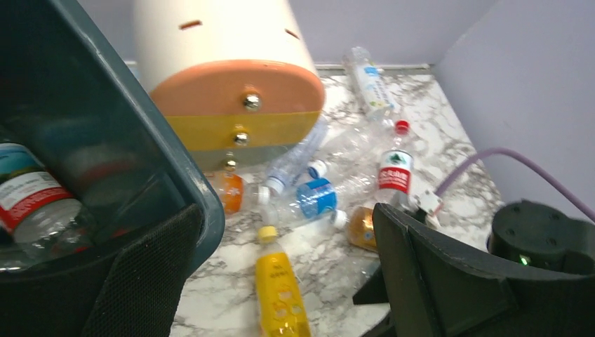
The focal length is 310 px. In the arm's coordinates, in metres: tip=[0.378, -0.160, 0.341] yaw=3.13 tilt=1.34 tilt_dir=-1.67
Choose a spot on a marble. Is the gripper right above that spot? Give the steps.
Marble: at (333, 265)
Spot straight below the gripper: (213, 281)
Offset right in the image ≈ 0.195 m
Offset up in the image ≈ 0.033 m
Image right, in the arm's axes = (cos(yaw), sin(yaw)) = (cos(3.13), sin(3.13)) = (-1.000, 0.012)
Image up, in the arm's axes = (-sin(yaw), cos(yaw)) = (-0.012, -1.000)
Move = offset right × image right + offset up × image up = 0.195 × (-1.000, 0.012) + 0.033 × (-0.012, -1.000) = (-0.195, -0.031) m
Goal = tip + move = (0.378, -0.160) + (-0.195, -0.031) = (0.183, -0.191) m
Distance to move = √((-0.195)² + (-0.031)²) = 0.197 m
Lined up (within 0.02 m)? 0.197 ≥ 0.02, so no
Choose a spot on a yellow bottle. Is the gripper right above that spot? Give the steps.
Yellow bottle: at (283, 319)
Spot straight below the gripper: (213, 281)
Offset right in the image ≈ 0.089 m
Offset up in the image ≈ -0.049 m
Image right, in the arm's axes = (cos(yaw), sin(yaw)) = (cos(3.13), sin(3.13)) = (-1.000, 0.012)
Image up, in the arm's axes = (-sin(yaw), cos(yaw)) = (-0.012, -1.000)
Move = offset right × image right + offset up × image up = 0.089 × (-1.000, 0.012) + (-0.049) × (-0.012, -1.000) = (-0.088, 0.050) m
Goal = tip + move = (0.378, -0.160) + (-0.088, 0.050) = (0.290, -0.110) m
Distance to move = √((-0.088)² + 0.050²) = 0.101 m
Lined up (within 0.02 m)? 0.101 ≥ 0.02, so no
